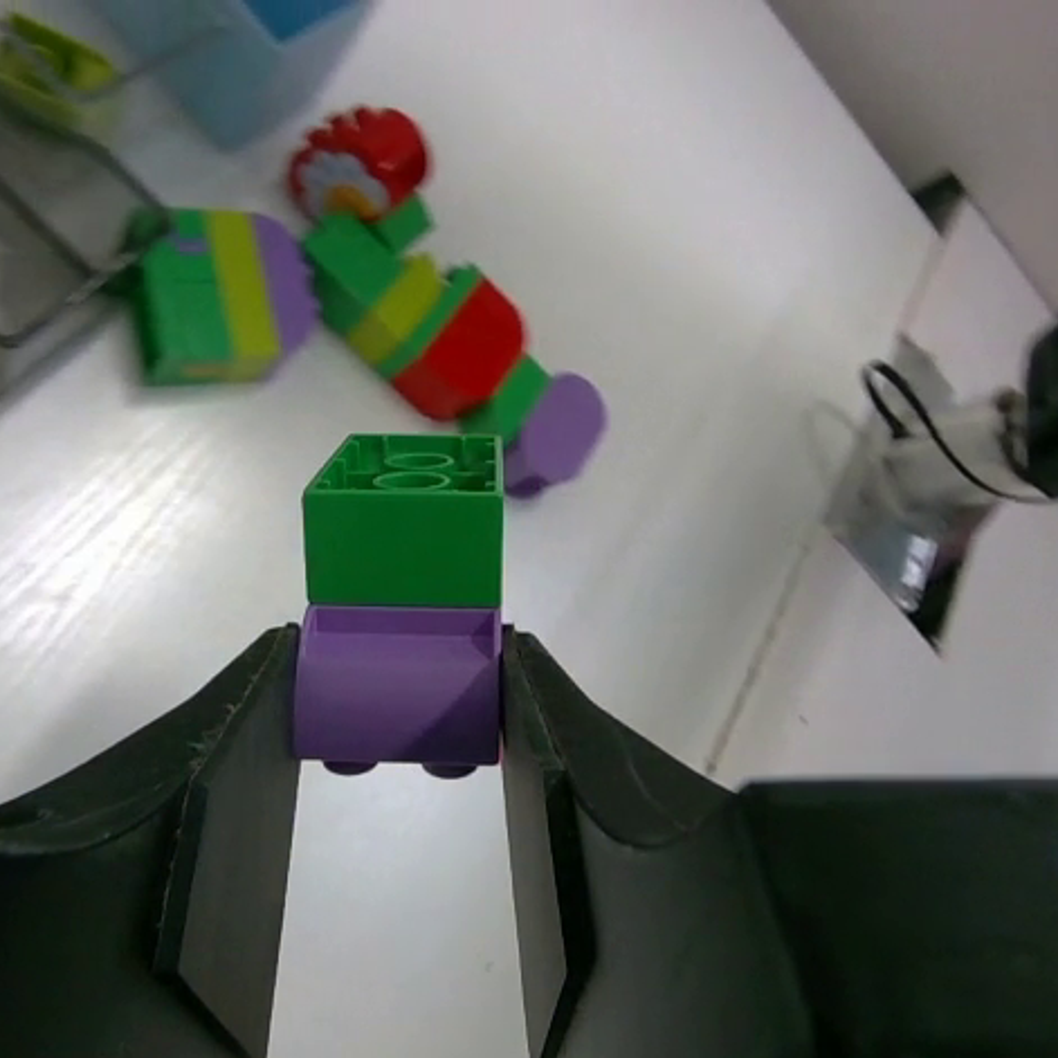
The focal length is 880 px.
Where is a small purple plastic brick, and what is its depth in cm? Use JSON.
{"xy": [549, 454], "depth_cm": 41.8}
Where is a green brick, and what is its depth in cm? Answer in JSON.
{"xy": [403, 506], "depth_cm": 13.8}
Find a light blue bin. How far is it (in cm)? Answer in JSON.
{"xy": [248, 73], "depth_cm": 35.9}
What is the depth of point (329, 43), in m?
0.377
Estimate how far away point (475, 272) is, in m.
0.421
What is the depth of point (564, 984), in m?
0.072
